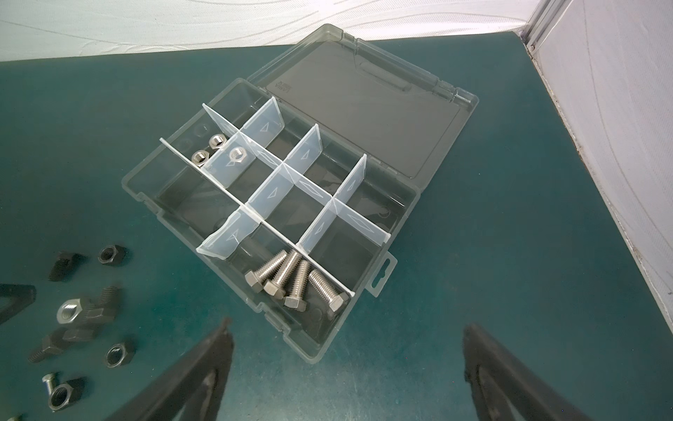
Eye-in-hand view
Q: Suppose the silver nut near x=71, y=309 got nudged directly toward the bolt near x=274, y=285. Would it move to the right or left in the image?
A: Right
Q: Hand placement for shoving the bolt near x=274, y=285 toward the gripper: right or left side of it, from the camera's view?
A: Left
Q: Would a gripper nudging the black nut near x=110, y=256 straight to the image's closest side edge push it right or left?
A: Left
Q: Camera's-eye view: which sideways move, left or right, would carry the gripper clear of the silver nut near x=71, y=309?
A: Right
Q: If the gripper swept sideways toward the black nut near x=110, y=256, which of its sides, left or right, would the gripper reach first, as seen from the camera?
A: Right
